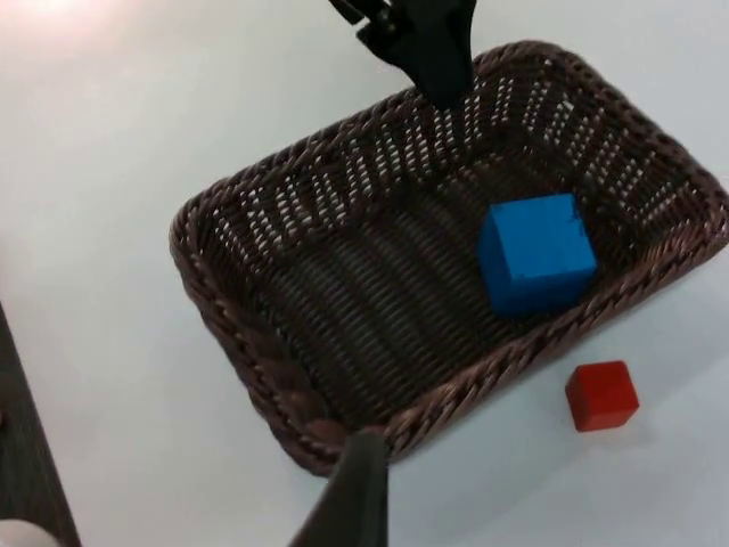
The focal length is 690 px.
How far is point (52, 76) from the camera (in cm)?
54.4
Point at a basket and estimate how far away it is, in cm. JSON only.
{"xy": [327, 262], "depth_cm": 45.0}
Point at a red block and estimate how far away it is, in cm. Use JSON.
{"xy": [600, 392], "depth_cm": 38.4}
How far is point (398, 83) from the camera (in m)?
0.544
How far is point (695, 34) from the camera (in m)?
0.575
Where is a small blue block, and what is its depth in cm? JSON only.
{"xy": [538, 261], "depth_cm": 38.7}
